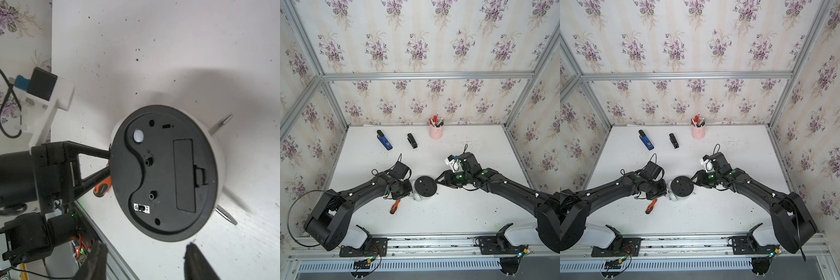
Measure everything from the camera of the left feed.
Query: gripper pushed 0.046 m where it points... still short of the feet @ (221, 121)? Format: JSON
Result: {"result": true}
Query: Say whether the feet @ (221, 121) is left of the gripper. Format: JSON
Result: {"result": false}
